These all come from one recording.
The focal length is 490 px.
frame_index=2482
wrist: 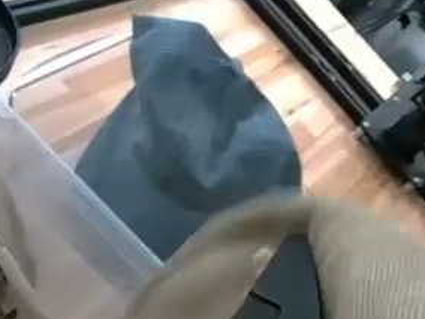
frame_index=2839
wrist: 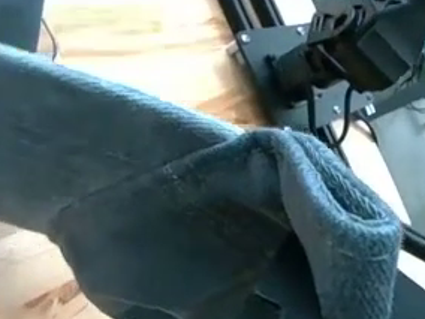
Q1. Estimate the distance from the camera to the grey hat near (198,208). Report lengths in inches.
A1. 4.9 inches

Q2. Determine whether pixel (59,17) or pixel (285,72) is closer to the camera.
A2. pixel (59,17)

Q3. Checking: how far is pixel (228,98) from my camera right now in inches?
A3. 20.3 inches

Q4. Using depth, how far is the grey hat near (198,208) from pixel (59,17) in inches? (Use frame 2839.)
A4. 13.7 inches

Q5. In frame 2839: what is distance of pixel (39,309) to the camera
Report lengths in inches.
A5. 13.5 inches

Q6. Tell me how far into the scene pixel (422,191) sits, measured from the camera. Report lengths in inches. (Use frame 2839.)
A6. 96.2 inches

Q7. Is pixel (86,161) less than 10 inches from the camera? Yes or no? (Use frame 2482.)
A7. no

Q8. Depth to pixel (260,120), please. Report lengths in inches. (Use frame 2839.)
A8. 21.1 inches

